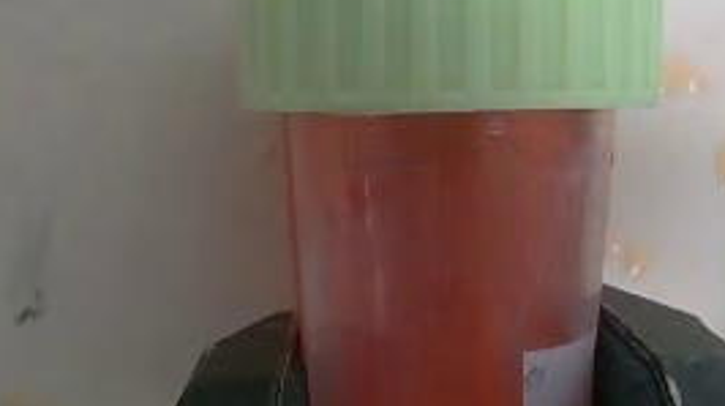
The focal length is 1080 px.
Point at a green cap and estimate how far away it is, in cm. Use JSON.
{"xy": [429, 23], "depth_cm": 7.4}
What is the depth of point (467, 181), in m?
0.079
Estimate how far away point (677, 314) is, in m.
0.088
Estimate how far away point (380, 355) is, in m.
0.083
